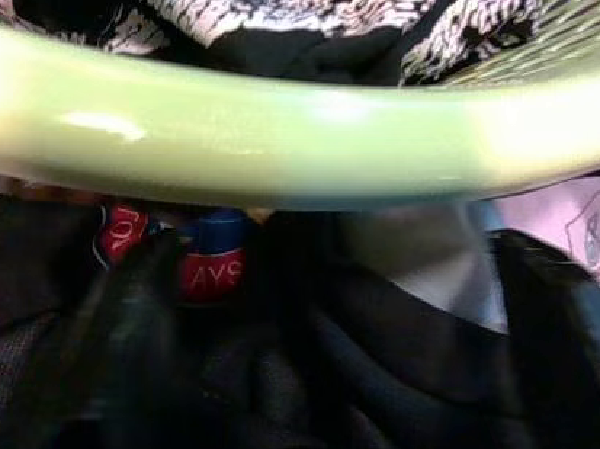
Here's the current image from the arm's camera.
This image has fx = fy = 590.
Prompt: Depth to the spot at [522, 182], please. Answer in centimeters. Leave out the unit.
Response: 7.6

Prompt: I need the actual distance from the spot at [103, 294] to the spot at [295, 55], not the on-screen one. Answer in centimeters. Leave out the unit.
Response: 5.7

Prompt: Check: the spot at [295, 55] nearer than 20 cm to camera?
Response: Yep.

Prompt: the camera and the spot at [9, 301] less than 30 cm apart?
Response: Yep.

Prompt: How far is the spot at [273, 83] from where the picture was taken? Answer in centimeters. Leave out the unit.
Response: 6.8

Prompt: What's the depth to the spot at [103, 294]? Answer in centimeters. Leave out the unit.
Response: 8.6

